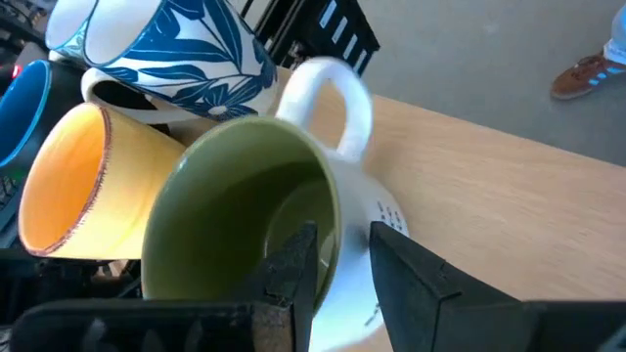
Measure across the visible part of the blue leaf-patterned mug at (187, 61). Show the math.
Physical span: about 11.6 cm
Edge pixels: (86, 61), (271, 61)
Span in the image = 271 - 86 = 185 px
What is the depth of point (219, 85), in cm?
20.7
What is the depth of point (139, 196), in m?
0.164
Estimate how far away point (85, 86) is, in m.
0.200
